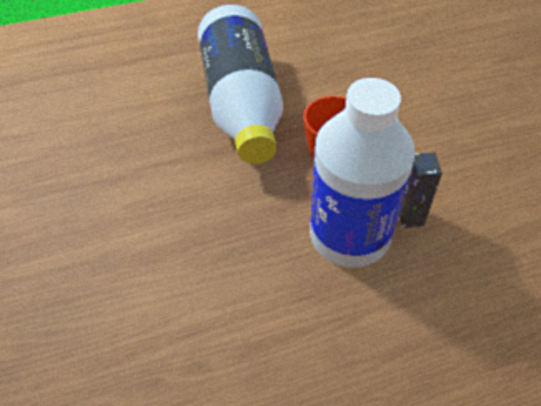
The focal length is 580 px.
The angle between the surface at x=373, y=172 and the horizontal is 56°.
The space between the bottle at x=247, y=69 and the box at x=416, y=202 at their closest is 100 mm.
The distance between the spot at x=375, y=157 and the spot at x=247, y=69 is 167 mm.
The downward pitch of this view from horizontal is 52°.
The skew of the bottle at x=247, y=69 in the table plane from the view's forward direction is 9°.
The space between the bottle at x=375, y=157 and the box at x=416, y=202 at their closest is 8 mm.
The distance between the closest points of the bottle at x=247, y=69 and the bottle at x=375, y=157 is 50 mm.
